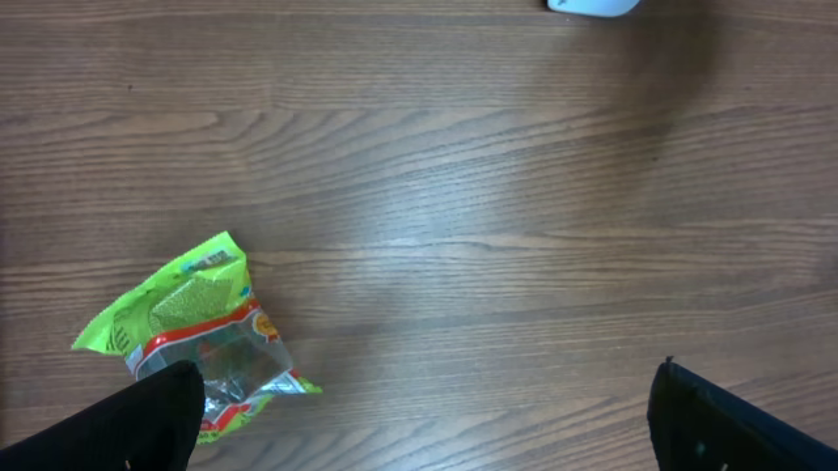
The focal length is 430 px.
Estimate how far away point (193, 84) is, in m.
0.364
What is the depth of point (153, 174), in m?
0.356
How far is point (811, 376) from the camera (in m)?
0.444
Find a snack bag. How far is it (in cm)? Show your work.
Pixel: (190, 315)
Opposite edges: (146, 279), (230, 431)
Apparent size = √((230 - 146)² + (431 - 279)²) = 174 px
Actual size ≈ 12.7 cm
Depth = focal length × actual size / apparent size = 430 × 12.7 / 174 = 31.4 cm
